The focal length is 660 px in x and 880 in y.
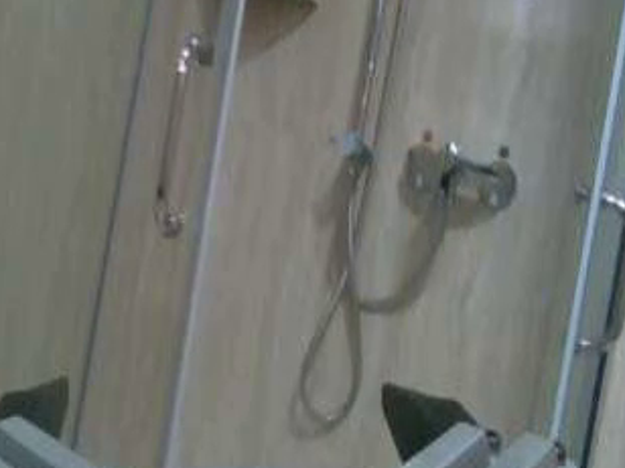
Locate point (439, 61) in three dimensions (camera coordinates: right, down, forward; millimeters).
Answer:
(229, -244, 1280)

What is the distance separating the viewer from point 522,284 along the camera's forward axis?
1.225 m

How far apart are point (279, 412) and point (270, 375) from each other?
2.21 inches

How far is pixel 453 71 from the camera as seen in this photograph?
1.272 metres

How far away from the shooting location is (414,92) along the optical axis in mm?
1291

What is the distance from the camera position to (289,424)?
1349 mm

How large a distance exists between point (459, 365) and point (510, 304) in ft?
0.389

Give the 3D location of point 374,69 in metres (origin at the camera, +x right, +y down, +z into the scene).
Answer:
(0.114, -0.242, 1.314)

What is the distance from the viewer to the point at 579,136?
1205 mm

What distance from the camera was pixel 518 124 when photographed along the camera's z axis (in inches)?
48.61

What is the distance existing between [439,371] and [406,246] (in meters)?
0.179

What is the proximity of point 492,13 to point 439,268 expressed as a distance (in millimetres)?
360

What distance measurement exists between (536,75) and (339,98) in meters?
0.350

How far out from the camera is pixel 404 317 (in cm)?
128.4

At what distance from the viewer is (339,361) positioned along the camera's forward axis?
1.320 m

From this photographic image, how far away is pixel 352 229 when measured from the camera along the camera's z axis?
131.9cm

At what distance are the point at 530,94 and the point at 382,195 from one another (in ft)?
0.942

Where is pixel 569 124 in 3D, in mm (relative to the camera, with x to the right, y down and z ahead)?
(427, -143, 1211)
